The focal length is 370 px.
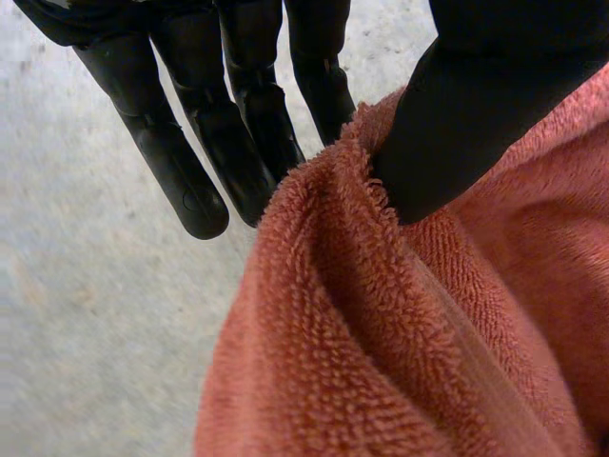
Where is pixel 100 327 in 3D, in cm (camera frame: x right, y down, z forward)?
(-31.0, 14.4, 56.1)

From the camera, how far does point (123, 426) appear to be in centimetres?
55.0

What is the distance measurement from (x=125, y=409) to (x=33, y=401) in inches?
4.73

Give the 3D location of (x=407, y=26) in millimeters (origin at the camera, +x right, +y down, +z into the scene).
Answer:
(235, -473, 853)

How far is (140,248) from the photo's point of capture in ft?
1.957

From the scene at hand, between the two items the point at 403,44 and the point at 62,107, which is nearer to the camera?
the point at 62,107

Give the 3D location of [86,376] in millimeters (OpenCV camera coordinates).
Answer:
(-323, 213, 544)

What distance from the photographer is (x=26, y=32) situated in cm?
59.3

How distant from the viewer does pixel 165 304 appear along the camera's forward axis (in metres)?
0.595

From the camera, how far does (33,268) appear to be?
0.544 m

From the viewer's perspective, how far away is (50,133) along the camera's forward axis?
58.0cm

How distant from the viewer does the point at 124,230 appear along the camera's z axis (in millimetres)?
593

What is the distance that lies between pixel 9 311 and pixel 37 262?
76 mm

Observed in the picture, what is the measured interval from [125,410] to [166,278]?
0.204m

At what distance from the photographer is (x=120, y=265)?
58.3cm

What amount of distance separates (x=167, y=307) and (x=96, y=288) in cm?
10.9

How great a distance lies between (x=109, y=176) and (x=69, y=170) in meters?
0.057

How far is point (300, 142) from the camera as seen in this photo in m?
0.721

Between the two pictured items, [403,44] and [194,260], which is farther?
[403,44]

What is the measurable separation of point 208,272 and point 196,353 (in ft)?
0.430

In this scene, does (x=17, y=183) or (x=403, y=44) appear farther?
(x=403, y=44)
